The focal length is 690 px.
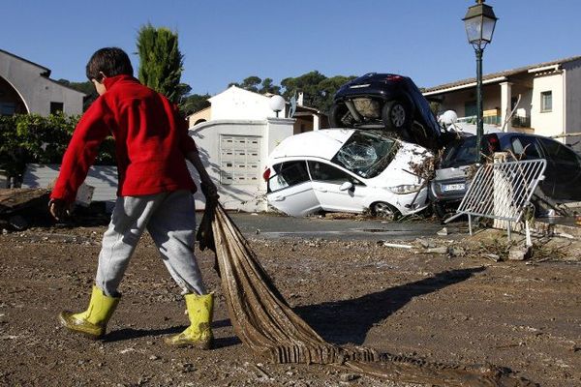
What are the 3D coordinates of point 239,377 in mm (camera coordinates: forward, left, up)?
(3656, 270, -978)

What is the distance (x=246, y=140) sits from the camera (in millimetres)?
17109

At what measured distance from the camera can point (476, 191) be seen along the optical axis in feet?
31.6

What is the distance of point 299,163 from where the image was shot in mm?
14477

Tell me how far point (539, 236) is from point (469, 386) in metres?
5.65

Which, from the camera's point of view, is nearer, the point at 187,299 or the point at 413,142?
the point at 187,299

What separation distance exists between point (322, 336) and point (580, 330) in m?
1.87

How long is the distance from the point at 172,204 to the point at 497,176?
6.07 meters

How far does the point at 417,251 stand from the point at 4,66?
26.8 m

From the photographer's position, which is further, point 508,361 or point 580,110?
point 580,110

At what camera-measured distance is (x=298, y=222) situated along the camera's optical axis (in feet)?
44.3

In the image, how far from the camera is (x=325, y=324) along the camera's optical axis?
194 inches

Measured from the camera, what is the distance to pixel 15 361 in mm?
3895

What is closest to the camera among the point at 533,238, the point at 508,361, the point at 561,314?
the point at 508,361

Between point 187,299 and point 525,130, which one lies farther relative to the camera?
point 525,130

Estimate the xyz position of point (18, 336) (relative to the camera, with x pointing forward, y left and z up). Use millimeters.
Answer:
(4410, 1737, -914)

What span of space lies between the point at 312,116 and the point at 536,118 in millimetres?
11295

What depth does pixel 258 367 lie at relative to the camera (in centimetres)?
382

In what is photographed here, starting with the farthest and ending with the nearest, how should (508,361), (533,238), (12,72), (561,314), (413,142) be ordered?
(12,72) → (413,142) → (533,238) → (561,314) → (508,361)

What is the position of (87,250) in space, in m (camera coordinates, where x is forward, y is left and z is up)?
(8.76, 2.58, -0.72)

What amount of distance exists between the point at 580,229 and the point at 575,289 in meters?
2.76

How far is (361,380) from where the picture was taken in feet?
11.9

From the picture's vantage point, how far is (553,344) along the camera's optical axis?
4.48 meters
